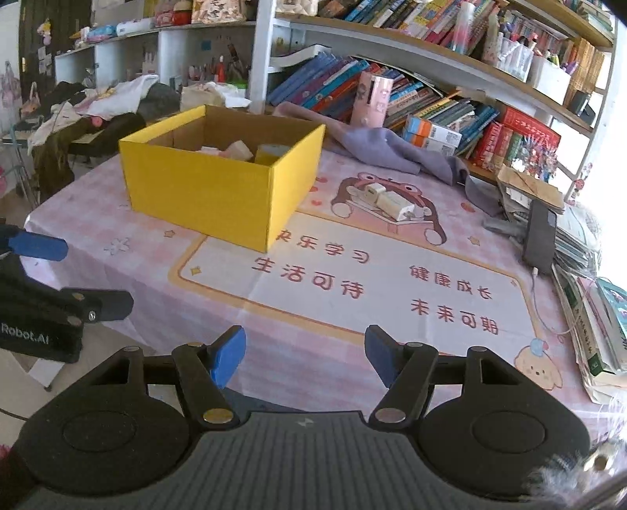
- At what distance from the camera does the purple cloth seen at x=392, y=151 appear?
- 61.2 centimeters
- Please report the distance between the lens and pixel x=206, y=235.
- 37.3 centimeters
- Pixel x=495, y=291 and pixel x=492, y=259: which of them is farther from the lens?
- pixel x=492, y=259
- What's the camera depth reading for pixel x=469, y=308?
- 34.1 centimeters
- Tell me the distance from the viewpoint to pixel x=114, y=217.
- 37.8 centimeters
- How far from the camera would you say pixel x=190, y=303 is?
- 29.3 centimeters
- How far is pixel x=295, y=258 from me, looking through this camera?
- 36.5 centimeters
